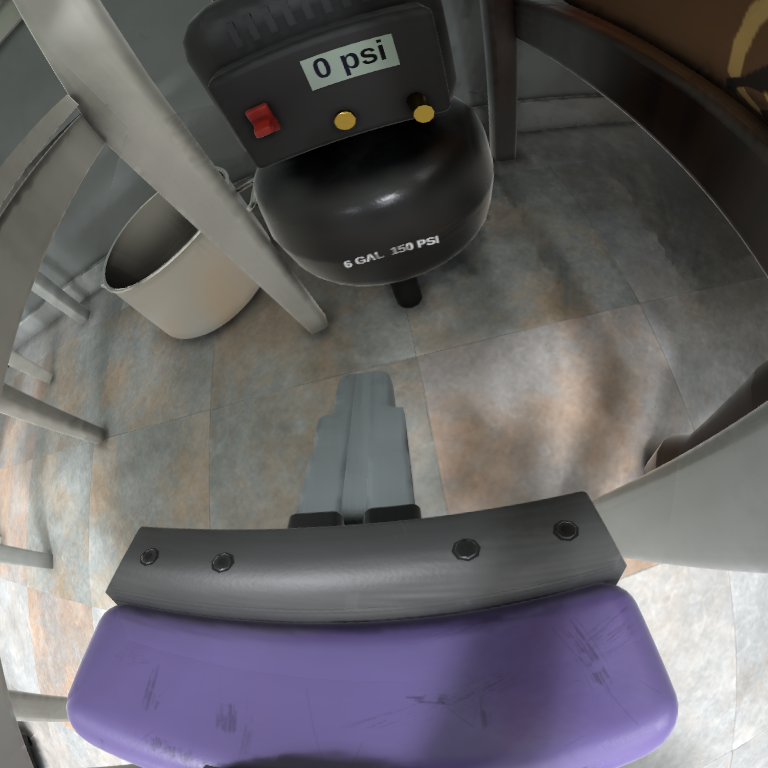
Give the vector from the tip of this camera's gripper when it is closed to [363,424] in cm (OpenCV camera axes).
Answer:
(0.0, 0.5, -3.9)

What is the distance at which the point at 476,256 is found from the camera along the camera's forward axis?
1.637 ft

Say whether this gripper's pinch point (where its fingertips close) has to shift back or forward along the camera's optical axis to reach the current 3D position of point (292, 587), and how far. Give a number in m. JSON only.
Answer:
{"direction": "back", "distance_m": 0.099}

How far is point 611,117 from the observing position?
544mm

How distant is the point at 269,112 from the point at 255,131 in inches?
0.77

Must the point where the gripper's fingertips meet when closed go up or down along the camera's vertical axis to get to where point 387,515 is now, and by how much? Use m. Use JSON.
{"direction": "down", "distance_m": 0.020}

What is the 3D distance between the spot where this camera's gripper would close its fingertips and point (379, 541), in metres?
0.094

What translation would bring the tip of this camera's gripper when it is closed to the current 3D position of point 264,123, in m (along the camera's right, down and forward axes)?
(-0.086, -0.208, 0.080)

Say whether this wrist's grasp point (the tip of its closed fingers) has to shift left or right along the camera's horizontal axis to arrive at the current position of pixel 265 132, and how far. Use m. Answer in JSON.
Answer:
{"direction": "left", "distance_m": 0.085}

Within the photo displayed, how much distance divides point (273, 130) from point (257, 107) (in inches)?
1.09

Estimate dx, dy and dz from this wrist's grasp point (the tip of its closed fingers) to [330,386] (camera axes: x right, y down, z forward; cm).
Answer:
(-6.2, -0.4, 32.2)

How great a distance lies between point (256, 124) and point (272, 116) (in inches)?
0.56

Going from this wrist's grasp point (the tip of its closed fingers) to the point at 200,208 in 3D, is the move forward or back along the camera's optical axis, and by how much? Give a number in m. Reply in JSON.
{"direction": "forward", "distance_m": 0.120}

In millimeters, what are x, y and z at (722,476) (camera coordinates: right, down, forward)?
(87, 24, 67)

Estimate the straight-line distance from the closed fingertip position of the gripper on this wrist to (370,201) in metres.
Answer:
0.239

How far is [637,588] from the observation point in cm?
29.1

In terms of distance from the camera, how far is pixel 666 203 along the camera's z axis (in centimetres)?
45.6

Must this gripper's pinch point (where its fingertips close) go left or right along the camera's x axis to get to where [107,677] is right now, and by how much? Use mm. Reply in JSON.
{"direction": "left", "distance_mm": 38}

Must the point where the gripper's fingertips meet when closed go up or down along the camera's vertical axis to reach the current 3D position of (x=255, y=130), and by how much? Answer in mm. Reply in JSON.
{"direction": "up", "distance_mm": 202}

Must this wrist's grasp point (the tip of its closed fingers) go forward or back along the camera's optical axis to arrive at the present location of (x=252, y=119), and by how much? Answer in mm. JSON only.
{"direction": "forward", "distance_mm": 79}
